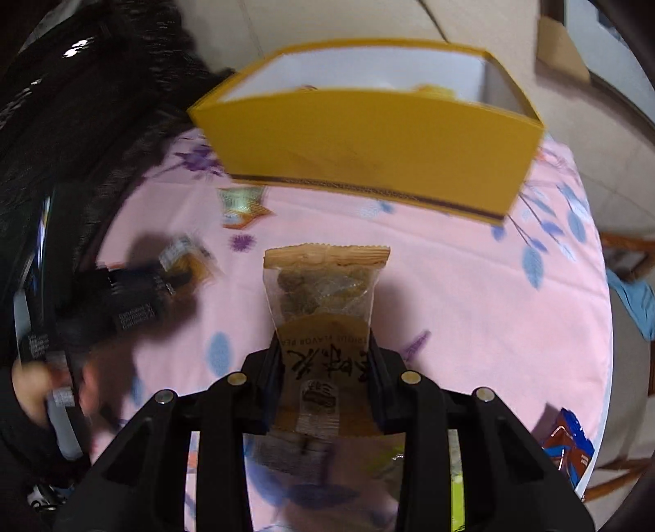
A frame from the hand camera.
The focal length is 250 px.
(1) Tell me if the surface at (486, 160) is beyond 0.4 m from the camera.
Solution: no
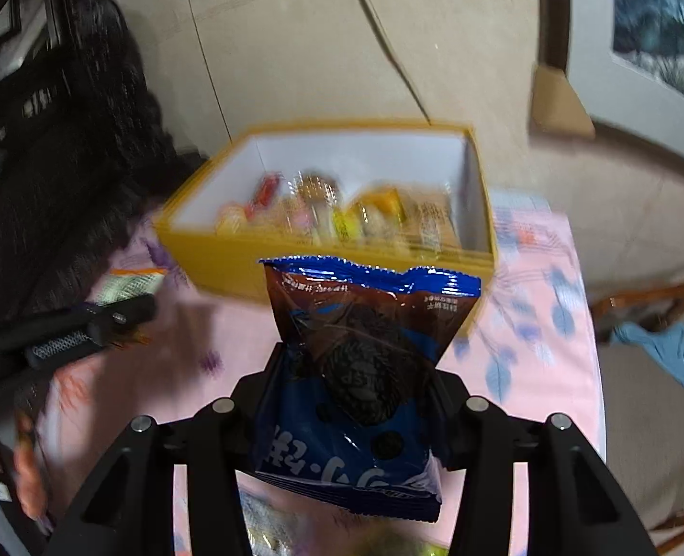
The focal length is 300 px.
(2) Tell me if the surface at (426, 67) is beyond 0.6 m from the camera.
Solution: no
